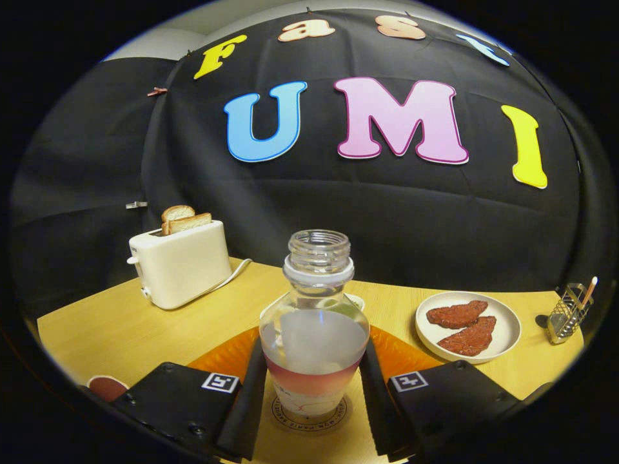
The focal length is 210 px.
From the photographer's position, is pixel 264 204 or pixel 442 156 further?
pixel 264 204

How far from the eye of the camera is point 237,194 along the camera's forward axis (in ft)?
2.114

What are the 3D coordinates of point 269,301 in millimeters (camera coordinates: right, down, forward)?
(-75, 147, 370)

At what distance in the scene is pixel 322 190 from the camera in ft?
1.757

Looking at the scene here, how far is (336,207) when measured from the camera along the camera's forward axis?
1.745 ft

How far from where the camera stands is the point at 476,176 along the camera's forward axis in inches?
14.74

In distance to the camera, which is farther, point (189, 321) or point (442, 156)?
point (442, 156)

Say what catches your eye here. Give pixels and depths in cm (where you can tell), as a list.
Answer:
- round coaster (311,422)
- bottle (314,335): 9.0 cm
- cup (108,388)

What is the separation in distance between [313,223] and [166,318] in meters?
0.444

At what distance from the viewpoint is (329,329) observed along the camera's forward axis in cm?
9.2

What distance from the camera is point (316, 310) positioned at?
3.79 inches

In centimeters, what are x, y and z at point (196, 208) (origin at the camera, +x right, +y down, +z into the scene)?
(-44.3, -10.9, 74.1)

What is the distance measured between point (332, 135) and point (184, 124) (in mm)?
695

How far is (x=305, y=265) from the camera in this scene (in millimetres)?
92

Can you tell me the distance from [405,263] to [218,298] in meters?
0.448

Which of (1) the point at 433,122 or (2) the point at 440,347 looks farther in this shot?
(1) the point at 433,122

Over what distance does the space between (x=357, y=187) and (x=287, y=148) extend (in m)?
0.233

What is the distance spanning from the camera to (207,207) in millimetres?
714
